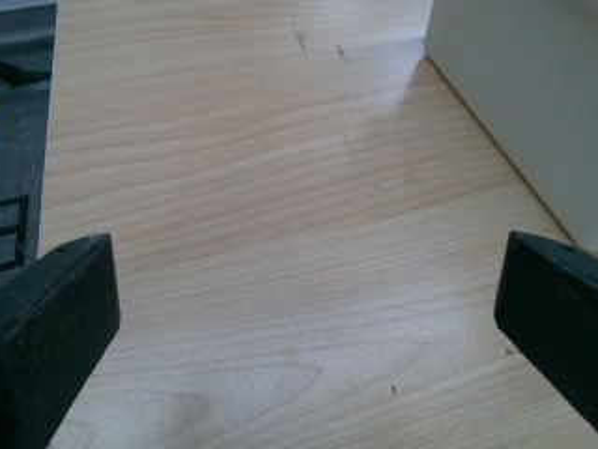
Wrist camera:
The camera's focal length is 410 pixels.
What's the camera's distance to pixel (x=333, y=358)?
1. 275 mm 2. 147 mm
2. 147 mm

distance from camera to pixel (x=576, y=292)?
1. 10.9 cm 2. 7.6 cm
2. 7.6 cm

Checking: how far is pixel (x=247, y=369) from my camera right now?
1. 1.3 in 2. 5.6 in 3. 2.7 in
2. 5.6 in

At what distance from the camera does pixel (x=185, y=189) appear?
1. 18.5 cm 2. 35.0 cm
1. 18.5 cm

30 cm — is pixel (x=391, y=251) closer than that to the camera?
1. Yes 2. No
1. Yes

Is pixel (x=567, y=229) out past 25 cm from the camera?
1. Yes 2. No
2. No

